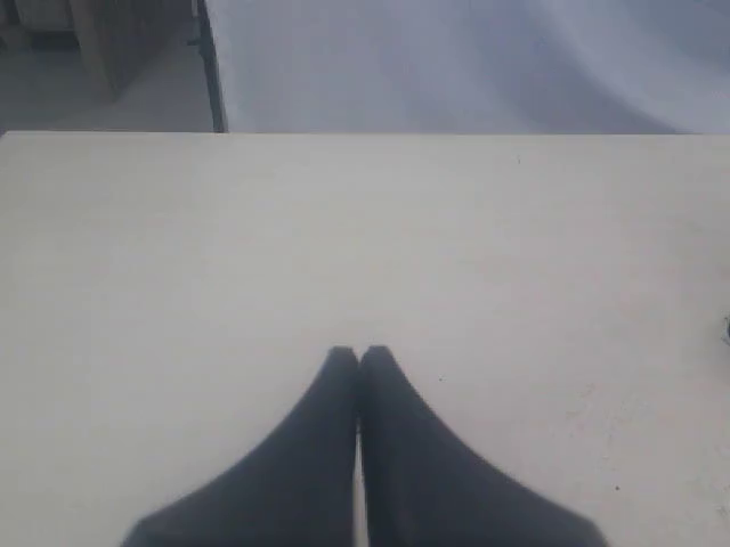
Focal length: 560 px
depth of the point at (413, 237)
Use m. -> 0.486 meters
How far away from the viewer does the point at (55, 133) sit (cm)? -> 63.3 centimeters
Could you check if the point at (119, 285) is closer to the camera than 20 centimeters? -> No
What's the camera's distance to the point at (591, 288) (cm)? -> 43.2 centimeters
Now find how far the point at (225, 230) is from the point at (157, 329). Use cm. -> 12.4 centimeters
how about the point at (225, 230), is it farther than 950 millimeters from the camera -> No
